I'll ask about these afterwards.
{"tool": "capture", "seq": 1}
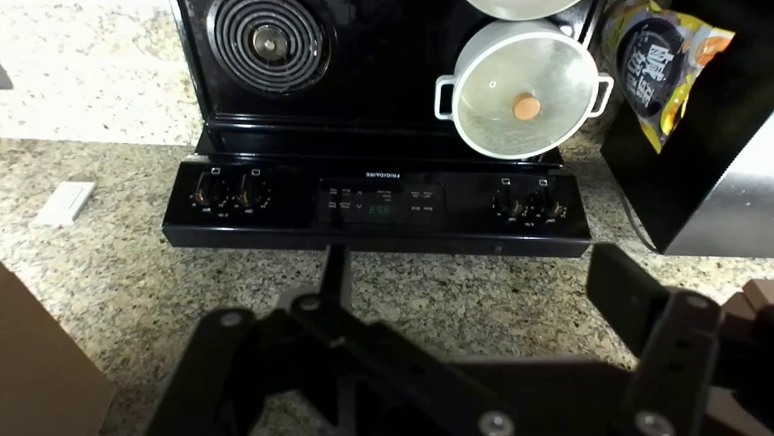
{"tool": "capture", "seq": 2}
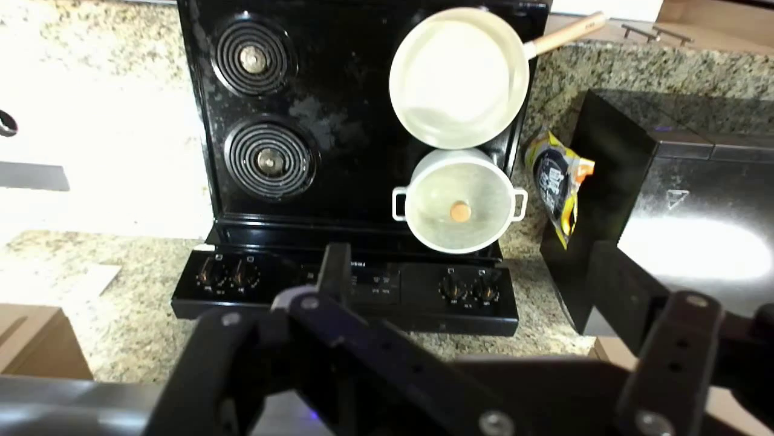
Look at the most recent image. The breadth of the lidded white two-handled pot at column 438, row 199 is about 24 centimeters.
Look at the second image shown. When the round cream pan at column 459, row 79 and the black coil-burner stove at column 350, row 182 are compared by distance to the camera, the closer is the round cream pan.
